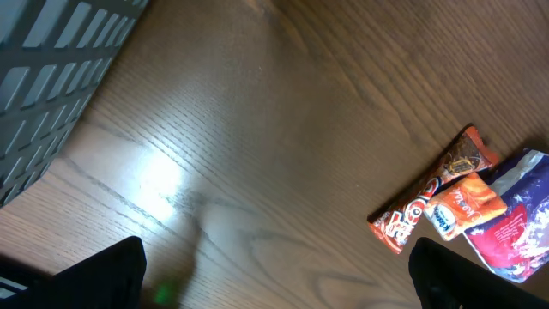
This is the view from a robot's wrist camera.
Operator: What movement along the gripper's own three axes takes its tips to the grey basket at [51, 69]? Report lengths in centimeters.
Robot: Left: 11.8 cm, up: 4.8 cm, forward: 8.0 cm
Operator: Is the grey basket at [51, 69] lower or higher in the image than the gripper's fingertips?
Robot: Higher
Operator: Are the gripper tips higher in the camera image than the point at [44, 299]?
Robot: Yes
